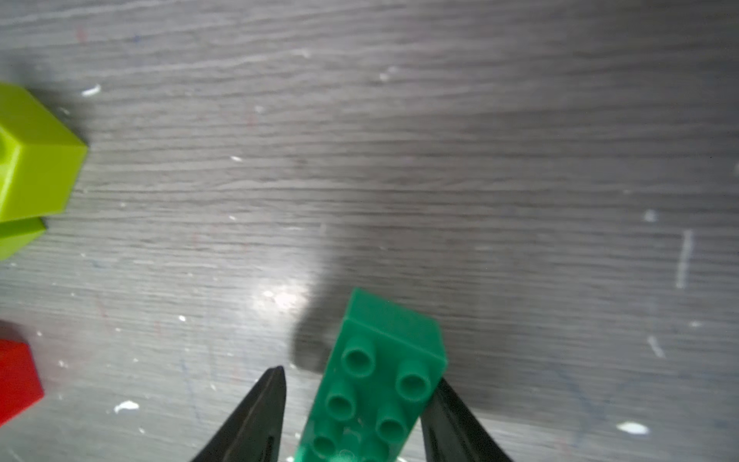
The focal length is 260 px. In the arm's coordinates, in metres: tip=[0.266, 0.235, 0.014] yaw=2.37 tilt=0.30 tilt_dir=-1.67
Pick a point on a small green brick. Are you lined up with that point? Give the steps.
Small green brick: pixel (386, 368)
Going straight down, the gripper lands at: (357, 380)
Offset right in the image: about 0.010 m
Offset up in the image: about 0.018 m
Image right, in the arm's axes = (cos(yaw), sin(yaw)) = (cos(2.37), sin(2.37)) = (-0.717, 0.697)
Image up, in the arm's axes = (-sin(yaw), cos(yaw)) = (-0.697, -0.717)
Move = offset right * image right + offset up * image up = 0.010 * (-0.717, 0.697) + 0.018 * (-0.697, -0.717) = (-0.020, -0.006) m
Target = tip + move = (0.266, 0.235) + (-0.020, -0.006) = (0.246, 0.229) m
Length of the move = sqrt((-0.020)^2 + (-0.006)^2) = 0.021 m
Lined up (within 0.02 m)? 0.021 >= 0.02, so no
